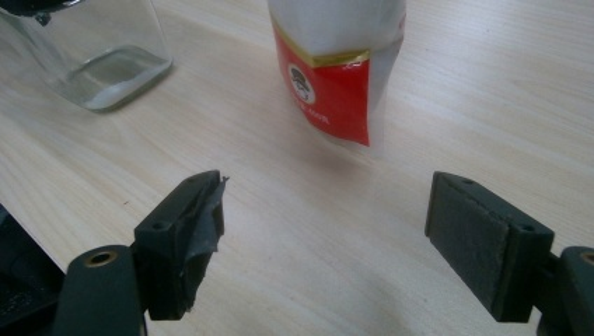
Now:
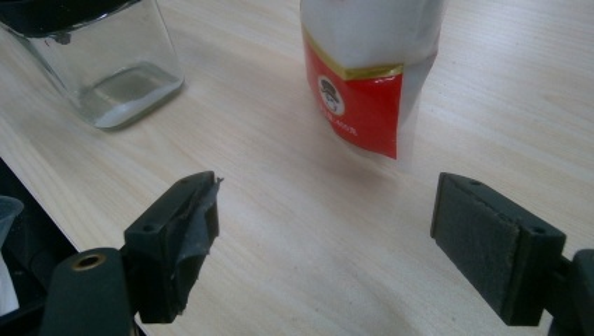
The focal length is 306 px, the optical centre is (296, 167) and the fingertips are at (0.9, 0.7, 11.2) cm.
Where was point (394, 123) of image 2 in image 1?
[364, 110]
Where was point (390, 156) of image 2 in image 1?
[362, 143]
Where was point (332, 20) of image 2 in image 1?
[297, 7]
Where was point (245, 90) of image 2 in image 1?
[219, 81]
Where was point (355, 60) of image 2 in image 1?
[321, 47]
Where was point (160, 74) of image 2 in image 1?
[147, 57]
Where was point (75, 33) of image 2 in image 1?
[60, 13]
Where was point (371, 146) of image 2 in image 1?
[344, 134]
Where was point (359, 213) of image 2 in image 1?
[333, 201]
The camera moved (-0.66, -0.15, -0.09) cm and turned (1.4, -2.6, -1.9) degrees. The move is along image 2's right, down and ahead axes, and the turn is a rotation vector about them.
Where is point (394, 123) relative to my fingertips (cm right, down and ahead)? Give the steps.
In image 1: (364, 110)
Lens distortion: small
With the camera's turn undone = (364, 110) rotated by (-1.4, 2.6, 1.9) degrees = (380, 120)
Shift in x = 380 - 394 = -14 px
Pixels from centre = 380 - 296 = 84 px
Depth = (focal length · move right - pixels from centre · move ahead) / shift = (306 · (-0.66) - 84 · (-0.09)) / (-14) = (-201.96 - (-7.56)) / (-14) = -194.4 / (-14) = 13.9 cm
Right of the camera = (x - centre x) · depth / focal length = (394 - 296) · 13.9 / 306 = 4.5 cm
Down from the camera = (y - centre y) · depth / focal length = (123 - 167) · 13.9 / 306 = -2.0 cm
Offset = (right, down, depth) - fingertips = (4.5, -2.0, 13.9) - (0.9, 0.7, 11.2) = (3.6, -2.7, 2.7) cm
Between the fingers? no
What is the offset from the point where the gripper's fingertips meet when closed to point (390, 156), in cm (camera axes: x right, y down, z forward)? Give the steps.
In image 1: (362, 143)
Lens distortion: small
With the camera's turn undone = (362, 143) rotated by (-1.4, 2.6, 1.9) degrees = (377, 153)
Shift in x = 377 - 390 = -13 px
Pixels from centre = 377 - 296 = 81 px
Depth = (focal length · move right - pixels from centre · move ahead) / shift = (306 · (-0.66) - 81 · (-0.09)) / (-13) = (-201.96 - (-7.29)) / (-13) = -194.67 / (-13) = 15.0 cm
Right of the camera = (x - centre x) · depth / focal length = (390 - 296) · 15.0 / 306 = 4.6 cm
Down from the camera = (y - centre y) · depth / focal length = (156 - 167) · 15.0 / 306 = -0.5 cm
Offset = (right, down, depth) - fingertips = (4.6, -0.5, 15.0) - (0.9, 0.7, 11.2) = (3.7, -1.2, 3.8) cm
Between the fingers? no
